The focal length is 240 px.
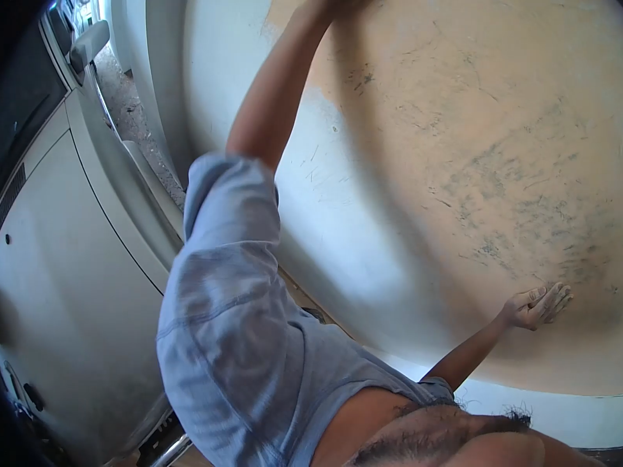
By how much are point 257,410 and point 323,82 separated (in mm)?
415

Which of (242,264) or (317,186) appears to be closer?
(242,264)

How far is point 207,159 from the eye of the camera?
0.24 m

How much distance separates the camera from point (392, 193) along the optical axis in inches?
15.91

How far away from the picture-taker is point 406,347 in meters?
0.92

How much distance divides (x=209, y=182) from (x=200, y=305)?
136 millimetres

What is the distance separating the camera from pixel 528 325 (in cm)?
25.3

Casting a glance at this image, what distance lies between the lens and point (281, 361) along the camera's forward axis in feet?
0.55

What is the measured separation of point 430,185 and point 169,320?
1.198 feet

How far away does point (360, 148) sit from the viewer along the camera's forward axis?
385mm

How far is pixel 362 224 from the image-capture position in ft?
1.77

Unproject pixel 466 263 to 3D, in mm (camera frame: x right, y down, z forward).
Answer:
(283, 57, 369)

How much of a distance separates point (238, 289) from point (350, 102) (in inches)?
12.16

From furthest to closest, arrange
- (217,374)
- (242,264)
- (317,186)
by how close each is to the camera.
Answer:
(317,186) > (242,264) > (217,374)

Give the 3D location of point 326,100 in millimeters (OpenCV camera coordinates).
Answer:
(20, -220, 353)

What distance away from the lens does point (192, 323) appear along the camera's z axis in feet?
0.47

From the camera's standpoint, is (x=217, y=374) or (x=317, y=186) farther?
(x=317, y=186)

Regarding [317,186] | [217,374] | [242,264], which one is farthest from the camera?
[317,186]

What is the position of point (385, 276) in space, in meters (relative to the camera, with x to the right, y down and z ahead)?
(0.198, 0.117, 0.620)

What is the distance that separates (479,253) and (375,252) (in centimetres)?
27.3

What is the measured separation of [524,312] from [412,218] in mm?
275

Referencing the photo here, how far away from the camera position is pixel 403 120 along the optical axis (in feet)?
0.93
